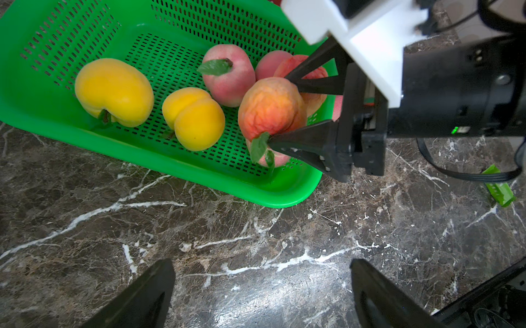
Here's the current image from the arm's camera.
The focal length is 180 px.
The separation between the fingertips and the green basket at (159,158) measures 6 inches.
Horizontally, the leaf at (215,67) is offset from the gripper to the left.
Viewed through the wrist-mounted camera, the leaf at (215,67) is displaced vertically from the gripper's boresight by 3 inches up.
